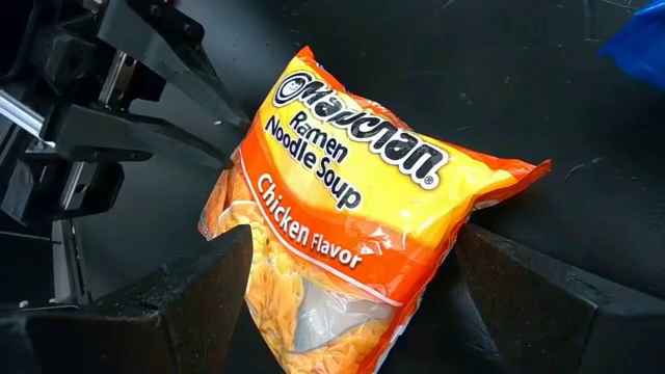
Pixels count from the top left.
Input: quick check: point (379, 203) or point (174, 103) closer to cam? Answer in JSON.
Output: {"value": "point (379, 203)"}
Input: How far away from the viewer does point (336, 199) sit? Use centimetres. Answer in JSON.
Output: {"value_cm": 12.7}
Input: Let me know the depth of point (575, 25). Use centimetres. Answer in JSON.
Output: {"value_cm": 12.9}
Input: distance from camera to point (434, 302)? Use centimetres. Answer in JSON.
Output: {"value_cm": 13.4}
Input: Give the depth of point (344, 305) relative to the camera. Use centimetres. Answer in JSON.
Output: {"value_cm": 11.9}
